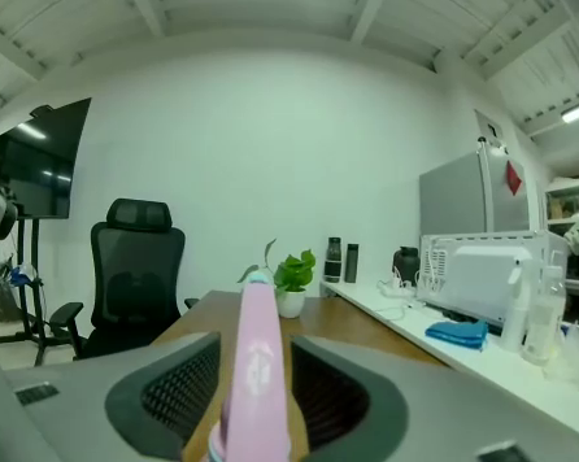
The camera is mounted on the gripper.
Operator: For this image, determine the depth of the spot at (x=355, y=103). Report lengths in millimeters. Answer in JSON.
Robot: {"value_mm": 1241}
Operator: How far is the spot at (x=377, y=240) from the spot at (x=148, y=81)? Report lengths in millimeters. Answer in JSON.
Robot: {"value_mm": 1972}
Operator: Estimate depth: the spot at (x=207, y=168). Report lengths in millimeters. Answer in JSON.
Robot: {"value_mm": 1072}
